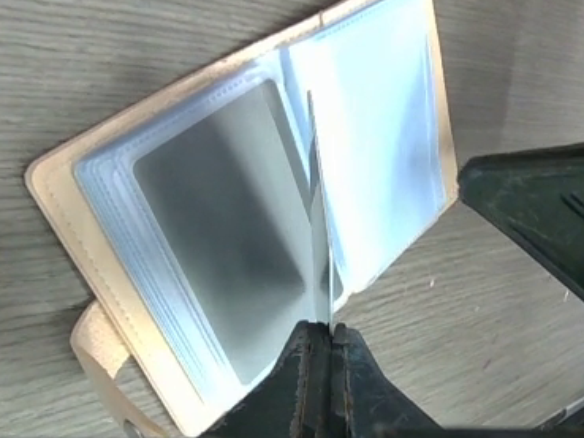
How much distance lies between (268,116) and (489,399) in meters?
0.244

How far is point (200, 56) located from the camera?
0.184m

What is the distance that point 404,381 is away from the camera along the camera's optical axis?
0.288m

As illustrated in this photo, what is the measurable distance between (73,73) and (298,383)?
0.337ft

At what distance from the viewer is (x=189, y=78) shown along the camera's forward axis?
18.2 centimetres

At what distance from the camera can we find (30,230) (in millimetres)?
162

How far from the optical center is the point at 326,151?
213 millimetres

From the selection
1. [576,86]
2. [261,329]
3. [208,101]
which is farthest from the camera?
[576,86]

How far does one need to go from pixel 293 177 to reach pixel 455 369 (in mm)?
170

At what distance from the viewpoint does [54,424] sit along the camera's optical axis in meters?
0.176

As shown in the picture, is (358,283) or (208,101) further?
(358,283)

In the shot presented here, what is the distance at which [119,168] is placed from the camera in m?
0.165

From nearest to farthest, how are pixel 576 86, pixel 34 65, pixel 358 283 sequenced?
1. pixel 34 65
2. pixel 358 283
3. pixel 576 86

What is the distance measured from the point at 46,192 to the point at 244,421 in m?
0.097

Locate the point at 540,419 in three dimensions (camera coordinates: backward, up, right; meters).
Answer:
(-0.412, -0.140, 0.173)

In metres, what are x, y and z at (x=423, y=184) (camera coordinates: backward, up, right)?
(-0.254, 0.014, 0.054)

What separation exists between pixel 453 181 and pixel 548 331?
0.172m

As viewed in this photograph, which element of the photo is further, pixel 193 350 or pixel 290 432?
pixel 193 350

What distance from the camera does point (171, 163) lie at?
0.174 m

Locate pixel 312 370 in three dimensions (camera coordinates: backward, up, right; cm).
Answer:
(-11.0, -2.7, 0.4)

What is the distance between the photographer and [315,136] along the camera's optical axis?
20.7 cm

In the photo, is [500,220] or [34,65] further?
[500,220]

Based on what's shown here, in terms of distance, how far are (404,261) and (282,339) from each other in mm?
77
